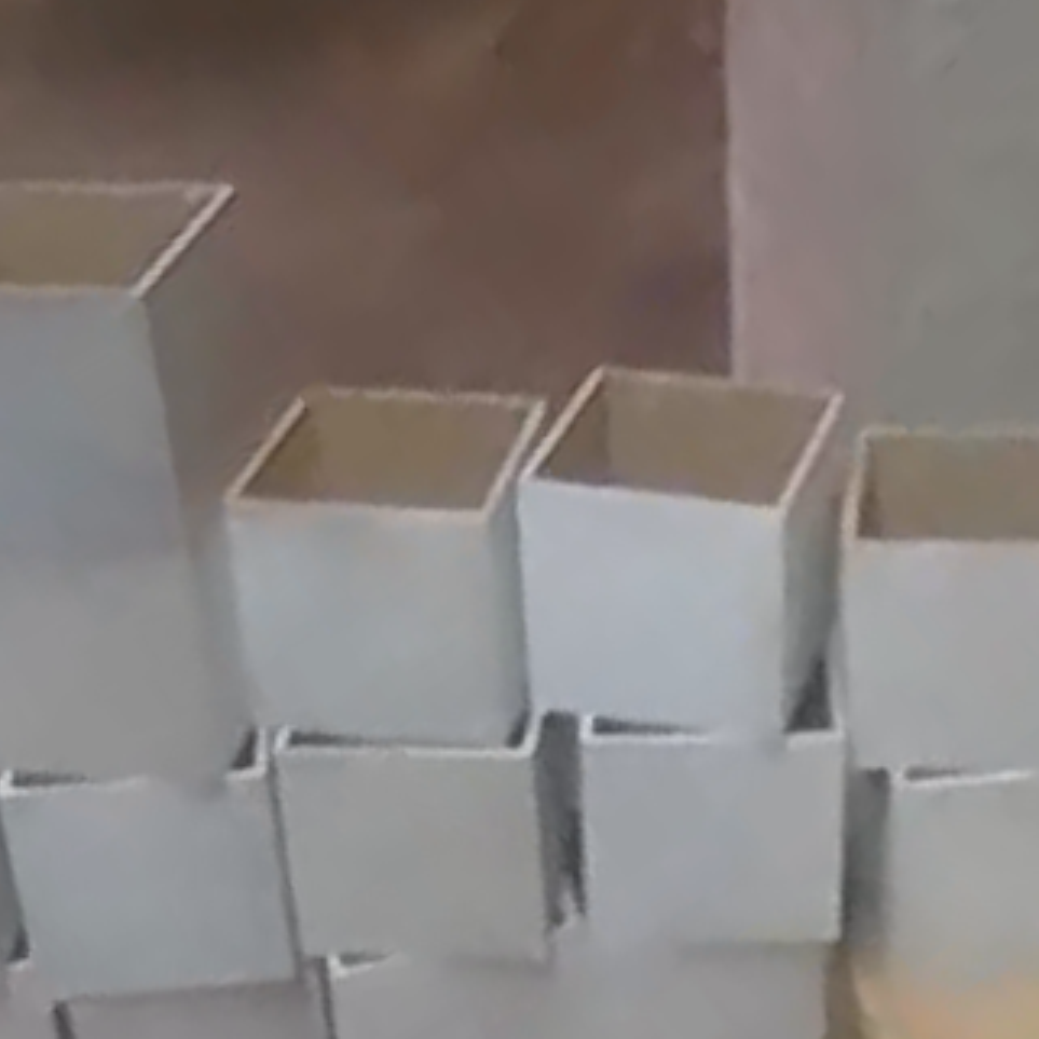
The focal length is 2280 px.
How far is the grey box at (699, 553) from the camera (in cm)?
96.8
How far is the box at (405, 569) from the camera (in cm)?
98.5
